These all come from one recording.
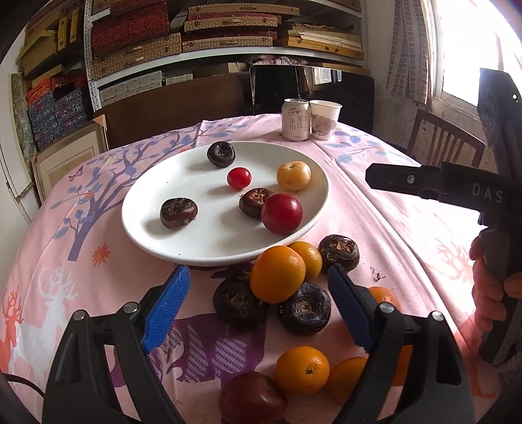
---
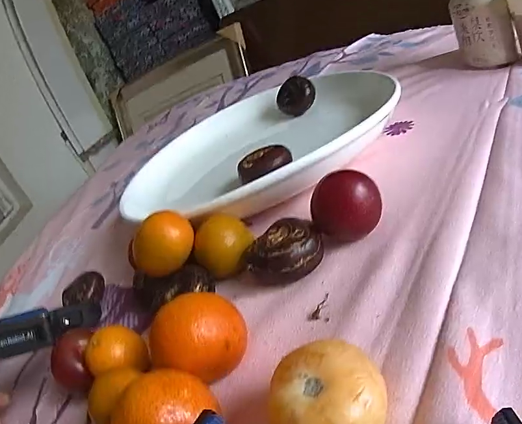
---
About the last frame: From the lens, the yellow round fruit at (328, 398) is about 4 inches away.
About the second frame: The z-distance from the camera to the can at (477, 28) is 13 inches.
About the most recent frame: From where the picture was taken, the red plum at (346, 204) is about 8 inches away.
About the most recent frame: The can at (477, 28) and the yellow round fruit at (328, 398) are 15 inches apart.
